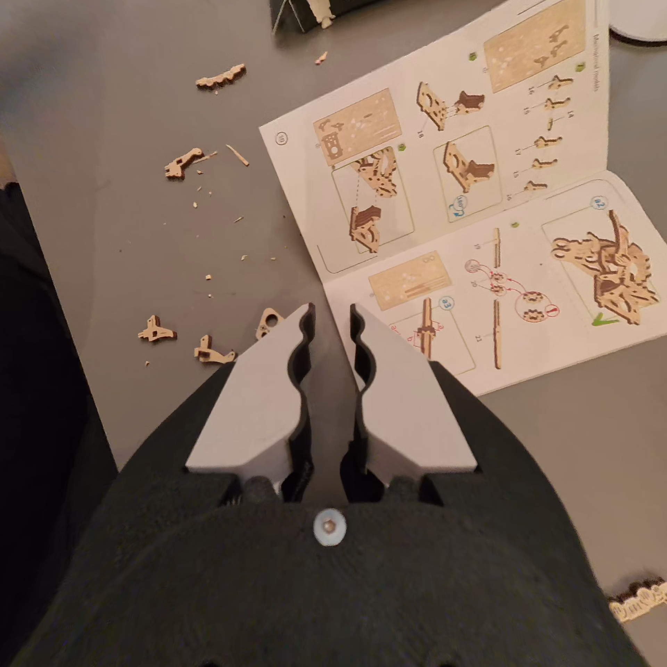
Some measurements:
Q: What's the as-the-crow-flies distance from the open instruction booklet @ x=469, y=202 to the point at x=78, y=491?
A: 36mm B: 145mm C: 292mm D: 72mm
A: C: 292mm
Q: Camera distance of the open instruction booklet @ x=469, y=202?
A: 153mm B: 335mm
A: A: 153mm
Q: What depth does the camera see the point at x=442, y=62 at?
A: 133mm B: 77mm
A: A: 133mm
